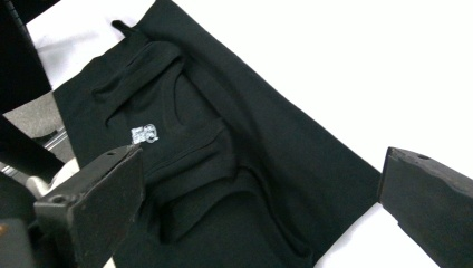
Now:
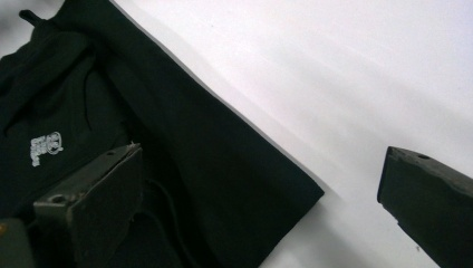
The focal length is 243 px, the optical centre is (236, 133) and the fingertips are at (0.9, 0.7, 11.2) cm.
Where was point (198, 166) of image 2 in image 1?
[282, 159]
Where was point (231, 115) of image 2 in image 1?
[310, 120]
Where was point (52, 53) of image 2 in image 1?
[150, 58]
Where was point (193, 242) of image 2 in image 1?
[283, 218]
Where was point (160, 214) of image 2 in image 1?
[260, 193]
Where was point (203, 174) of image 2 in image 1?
[288, 165]
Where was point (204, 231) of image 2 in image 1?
[290, 210]
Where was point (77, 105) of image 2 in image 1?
[168, 103]
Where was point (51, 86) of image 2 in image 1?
[147, 86]
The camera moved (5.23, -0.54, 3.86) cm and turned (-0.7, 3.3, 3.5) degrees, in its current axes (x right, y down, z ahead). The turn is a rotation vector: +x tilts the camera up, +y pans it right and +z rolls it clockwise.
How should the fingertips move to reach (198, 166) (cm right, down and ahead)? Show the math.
In image 1: (282, 159)
Lens distortion: small
Without the rotation = (282, 159) rotated by (0.7, -3.3, -3.5) degrees = (269, 153)
Disparity in x = 269 - 198 = 71 px
Pixels from centre = 269 - 236 = 33 px
Depth = (focal length * move right - pixels from centre * move ahead) / disparity = (243 * 5.23 - 33 * 3.86) / 71 = (1270.89 - 127.38) / 71 = 1143.51 / 71 = 16.1 cm
Right of the camera = (x - centre x) * depth / focal length = (198 - 236) * 16.1 / 243 = -2.5 cm
Down from the camera = (y - centre y) * depth / focal length = (166 - 133) * 16.1 / 243 = 2.2 cm
From the fingertips = (right, down, depth) - fingertips = (-2.5, 2.2, 16.1) - (0.9, 0.7, 11.2) = (-3.4, 1.5, 4.9) cm
Would closing now pinch that exact spot? no
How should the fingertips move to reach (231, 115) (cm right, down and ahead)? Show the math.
In image 1: (310, 120)
Lens distortion: small
Without the rotation = (310, 120) rotated by (0.7, -3.3, -3.5) degrees = (294, 113)
Disparity in x = 294 - 231 = 63 px
Pixels from centre = 294 - 236 = 58 px
Depth = (focal length * move right - pixels from centre * move ahead) / disparity = (243 * 5.23 - 58 * 3.86) / 63 = (1270.89 - 223.88) / 63 = 1047.01 / 63 = 16.6 cm
Right of the camera = (x - centre x) * depth / focal length = (231 - 236) * 16.6 / 243 = -0.3 cm
Down from the camera = (y - centre y) * depth / focal length = (115 - 133) * 16.6 / 243 = -1.2 cm
From the fingertips = (right, down, depth) - fingertips = (-0.3, -1.2, 16.6) - (0.9, 0.7, 11.2) = (-1.2, -1.9, 5.4) cm
Would closing now pinch that exact spot? no
